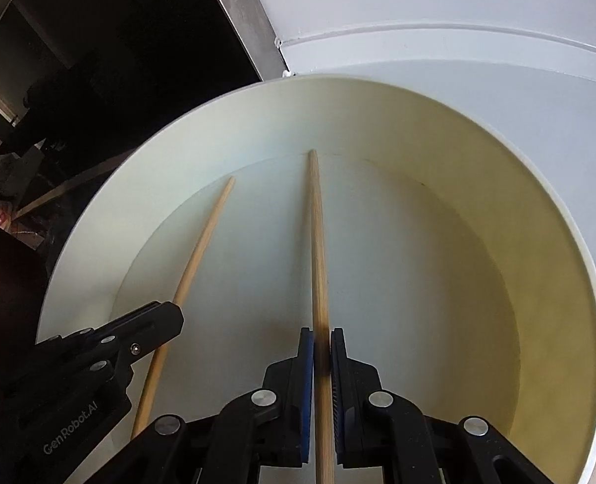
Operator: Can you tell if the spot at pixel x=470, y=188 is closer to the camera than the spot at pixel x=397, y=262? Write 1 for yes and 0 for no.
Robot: 1
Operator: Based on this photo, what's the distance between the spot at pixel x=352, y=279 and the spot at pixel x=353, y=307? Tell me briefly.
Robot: Around 0.014 metres, point to point.
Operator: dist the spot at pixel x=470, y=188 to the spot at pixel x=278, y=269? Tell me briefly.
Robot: Best guess: 0.107 metres.
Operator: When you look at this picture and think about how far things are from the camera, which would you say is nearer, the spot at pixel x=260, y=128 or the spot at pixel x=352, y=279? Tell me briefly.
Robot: Should be the spot at pixel x=352, y=279.
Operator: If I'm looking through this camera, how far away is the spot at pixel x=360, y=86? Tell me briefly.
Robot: That's 0.138 metres.
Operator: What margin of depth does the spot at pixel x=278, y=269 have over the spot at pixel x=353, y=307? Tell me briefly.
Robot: 0.023 metres, approximately.
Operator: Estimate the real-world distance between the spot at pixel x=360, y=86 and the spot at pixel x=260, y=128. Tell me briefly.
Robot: About 0.072 metres.
